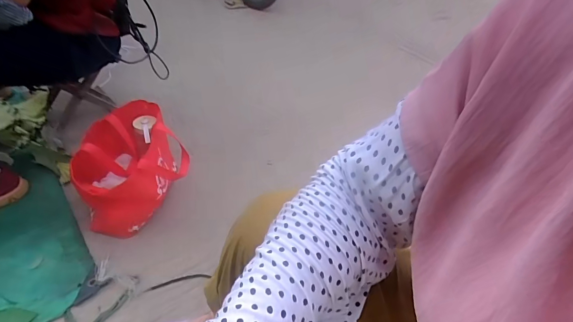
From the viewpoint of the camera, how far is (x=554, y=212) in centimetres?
18.5

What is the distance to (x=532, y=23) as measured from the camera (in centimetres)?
19.5

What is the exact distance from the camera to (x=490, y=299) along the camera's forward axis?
217mm

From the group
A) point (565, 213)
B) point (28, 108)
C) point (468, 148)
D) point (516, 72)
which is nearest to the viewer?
point (565, 213)

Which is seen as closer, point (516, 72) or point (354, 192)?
point (516, 72)

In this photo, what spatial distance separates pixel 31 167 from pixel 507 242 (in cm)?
125.2

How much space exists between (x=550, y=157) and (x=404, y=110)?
11.2cm

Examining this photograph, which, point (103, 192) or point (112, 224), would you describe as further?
point (112, 224)

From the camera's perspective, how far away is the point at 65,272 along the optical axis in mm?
804

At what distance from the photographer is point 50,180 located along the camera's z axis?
40.59 inches

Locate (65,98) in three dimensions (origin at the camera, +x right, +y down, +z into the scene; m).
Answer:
(-0.809, -0.229, 1.226)

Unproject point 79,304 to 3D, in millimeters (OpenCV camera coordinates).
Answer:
(-459, 317, 742)

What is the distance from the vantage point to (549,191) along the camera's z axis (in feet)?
0.63

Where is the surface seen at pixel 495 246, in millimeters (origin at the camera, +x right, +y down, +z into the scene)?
(136, 56, 218)

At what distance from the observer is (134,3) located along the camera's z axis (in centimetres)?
110.4

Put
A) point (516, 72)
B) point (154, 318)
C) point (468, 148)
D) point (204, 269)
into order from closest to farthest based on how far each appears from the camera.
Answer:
point (516, 72)
point (468, 148)
point (154, 318)
point (204, 269)

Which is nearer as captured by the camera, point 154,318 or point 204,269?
point 154,318

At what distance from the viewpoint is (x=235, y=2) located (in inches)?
83.85

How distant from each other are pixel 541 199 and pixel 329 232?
0.16 m

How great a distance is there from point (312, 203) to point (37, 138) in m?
1.26

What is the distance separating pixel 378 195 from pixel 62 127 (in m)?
1.31

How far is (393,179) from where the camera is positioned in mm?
284

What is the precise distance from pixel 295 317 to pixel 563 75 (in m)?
0.24
